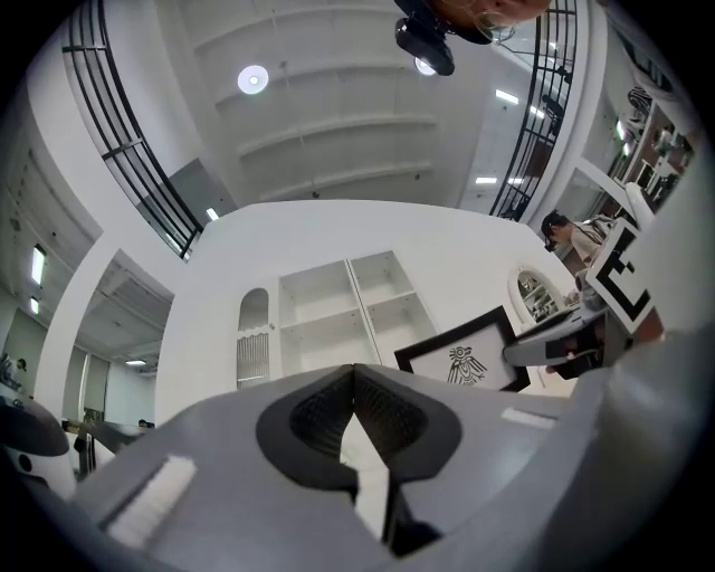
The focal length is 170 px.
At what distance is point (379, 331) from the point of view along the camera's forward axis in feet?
3.07

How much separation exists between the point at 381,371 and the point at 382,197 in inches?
166.09

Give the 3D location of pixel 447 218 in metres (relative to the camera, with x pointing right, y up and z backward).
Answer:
(0.930, 0.664, -1.515)

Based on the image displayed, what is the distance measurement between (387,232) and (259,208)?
1785 mm

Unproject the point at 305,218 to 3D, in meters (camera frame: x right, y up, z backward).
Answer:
(-0.523, 0.698, -1.685)

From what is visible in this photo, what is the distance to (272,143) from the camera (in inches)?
94.19

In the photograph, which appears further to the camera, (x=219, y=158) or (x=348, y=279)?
(x=219, y=158)

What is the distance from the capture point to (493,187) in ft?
11.41

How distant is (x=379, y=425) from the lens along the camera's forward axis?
81 mm

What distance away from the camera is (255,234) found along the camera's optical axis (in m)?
1.63

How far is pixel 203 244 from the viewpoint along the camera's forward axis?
5.573 feet

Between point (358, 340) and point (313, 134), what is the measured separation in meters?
3.56

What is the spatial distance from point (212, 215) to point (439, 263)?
4.08 m

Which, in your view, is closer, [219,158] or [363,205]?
[363,205]

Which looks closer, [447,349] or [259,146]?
[447,349]

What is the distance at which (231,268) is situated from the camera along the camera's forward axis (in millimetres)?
1344

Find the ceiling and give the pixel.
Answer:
(334, 122)

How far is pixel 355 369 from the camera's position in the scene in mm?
98
